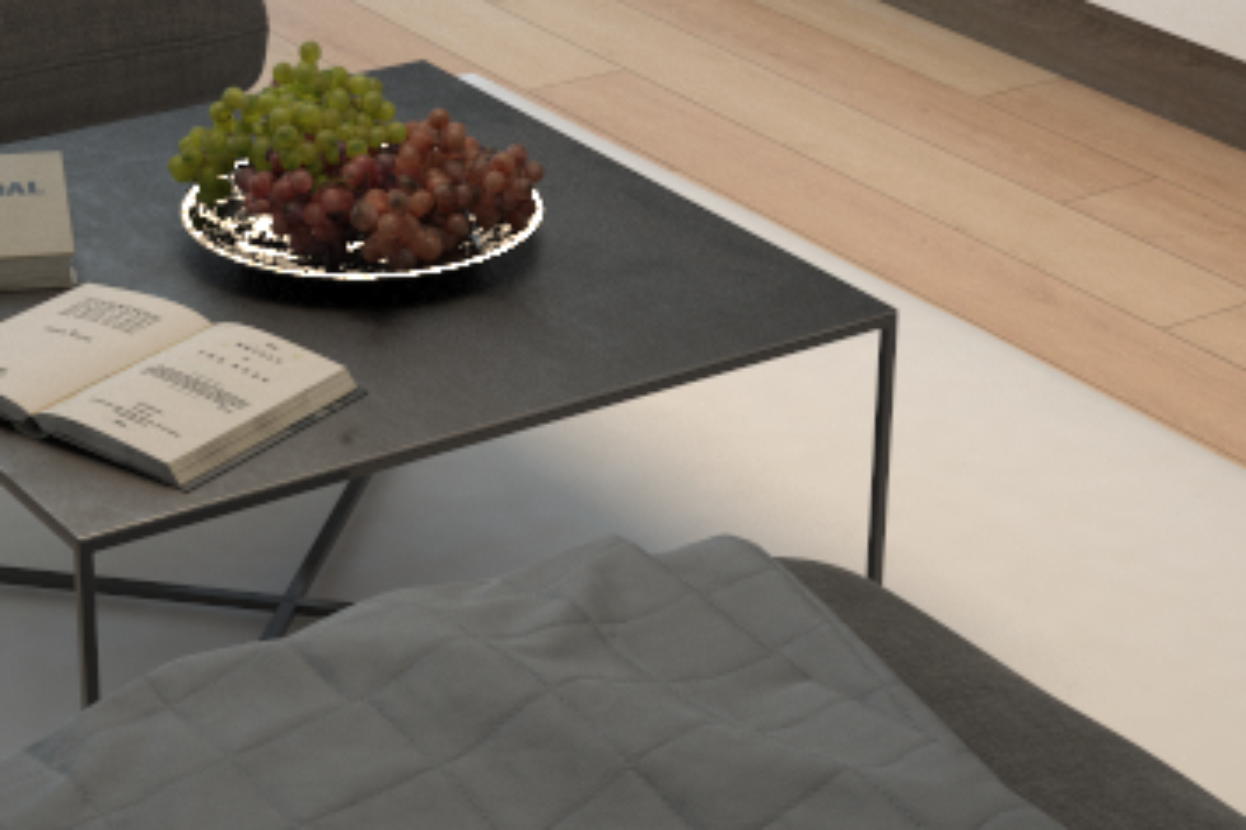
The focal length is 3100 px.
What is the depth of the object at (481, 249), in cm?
252.8
